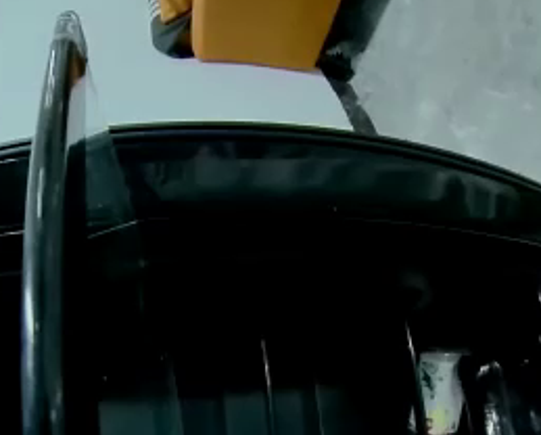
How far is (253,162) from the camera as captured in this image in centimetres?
16.3

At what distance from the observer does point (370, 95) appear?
1043mm

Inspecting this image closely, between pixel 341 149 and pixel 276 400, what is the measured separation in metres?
0.356

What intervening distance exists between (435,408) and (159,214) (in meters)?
0.423

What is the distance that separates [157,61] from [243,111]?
0.319 meters

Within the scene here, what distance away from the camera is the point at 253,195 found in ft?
0.574

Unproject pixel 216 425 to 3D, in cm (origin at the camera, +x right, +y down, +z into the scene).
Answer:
(-6.0, 27.0, 35.3)

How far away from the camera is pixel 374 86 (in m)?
1.025

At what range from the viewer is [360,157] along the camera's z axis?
0.178 meters

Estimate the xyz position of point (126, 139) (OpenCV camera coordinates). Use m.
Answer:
(-0.063, -0.039, 0.141)

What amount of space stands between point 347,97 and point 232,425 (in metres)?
1.008

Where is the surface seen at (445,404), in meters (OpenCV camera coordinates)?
(0.247, 0.217, 0.364)

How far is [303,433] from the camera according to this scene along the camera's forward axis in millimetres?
376

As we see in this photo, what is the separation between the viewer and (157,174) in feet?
0.505

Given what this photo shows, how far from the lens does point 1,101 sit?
0.716 meters

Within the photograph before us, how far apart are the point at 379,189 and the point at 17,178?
0.639 feet

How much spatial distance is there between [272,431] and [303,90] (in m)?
0.931

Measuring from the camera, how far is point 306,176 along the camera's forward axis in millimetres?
175
